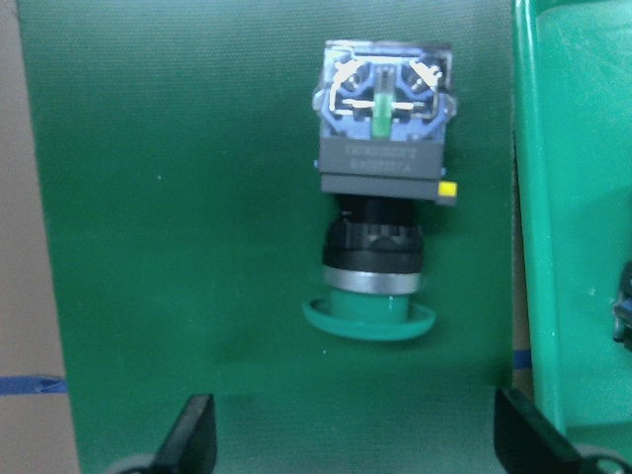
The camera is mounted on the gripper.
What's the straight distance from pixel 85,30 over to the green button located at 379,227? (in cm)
10.7 centimeters
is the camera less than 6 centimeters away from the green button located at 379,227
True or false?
false
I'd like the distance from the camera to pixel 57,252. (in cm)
14.8 centimeters
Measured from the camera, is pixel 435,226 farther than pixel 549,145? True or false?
false
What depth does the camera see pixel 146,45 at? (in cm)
13.9 centimeters
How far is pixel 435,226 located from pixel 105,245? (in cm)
10.6 centimeters
